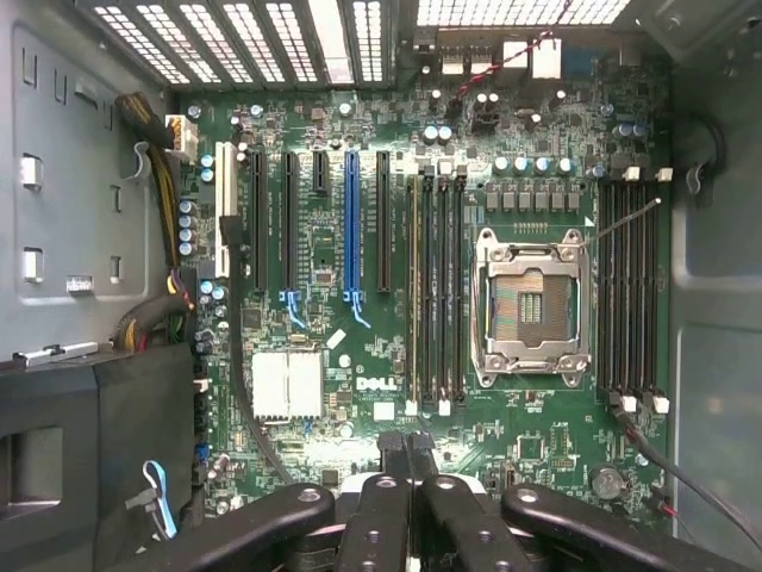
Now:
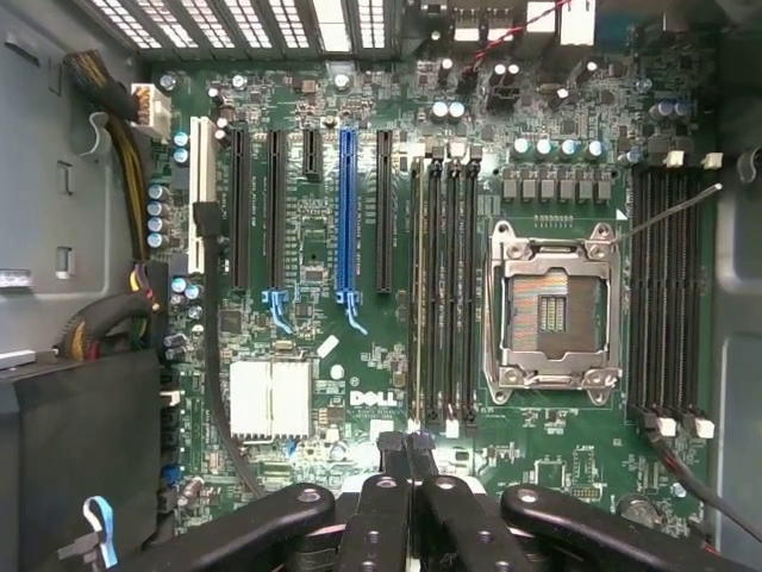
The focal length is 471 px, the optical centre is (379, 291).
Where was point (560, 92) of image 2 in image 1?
[534, 117]
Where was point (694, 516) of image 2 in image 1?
[656, 482]
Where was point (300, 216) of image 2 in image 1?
[311, 226]
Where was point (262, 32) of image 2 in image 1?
[276, 68]
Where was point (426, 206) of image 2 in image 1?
[420, 217]
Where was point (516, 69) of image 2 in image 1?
[495, 97]
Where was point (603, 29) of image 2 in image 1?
[568, 64]
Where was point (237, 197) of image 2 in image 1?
[256, 210]
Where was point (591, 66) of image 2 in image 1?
[560, 94]
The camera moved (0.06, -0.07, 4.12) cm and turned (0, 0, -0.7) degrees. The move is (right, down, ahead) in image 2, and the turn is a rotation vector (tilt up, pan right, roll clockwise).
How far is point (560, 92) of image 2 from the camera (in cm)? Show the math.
In image 1: (534, 117)
Lens distortion: small
Without the rotation = (534, 117) rotated by (0, 0, 0.7) degrees = (536, 119)
Shift in y = 119 - 92 = 27 px
Pixels from centre = 119 - 291 = -172 px
Depth = (focal length · move down - pixels from centre · move ahead) / shift = (471 · (-0.07) - (-172) · 4.12) / 27 = (-32.97 - (-708.64)) / 27 = 675.67 / 27 = 25.0 cm
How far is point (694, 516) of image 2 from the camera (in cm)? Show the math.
In image 1: (656, 482)
Lens distortion: small
Without the rotation = (656, 482) rotated by (0, 0, 0.7) degrees = (654, 485)
Shift in x = 654 - 694 = -40 px
Pixels from centre = 654 - 379 = 275 px
Depth = (focal length · move right - pixels from centre · move ahead) / shift = (471 · 0.06 - 275 · 4.12) / (-40) = (28.26 - 1133) / (-40) = -1104.74 / (-40) = 27.6 cm
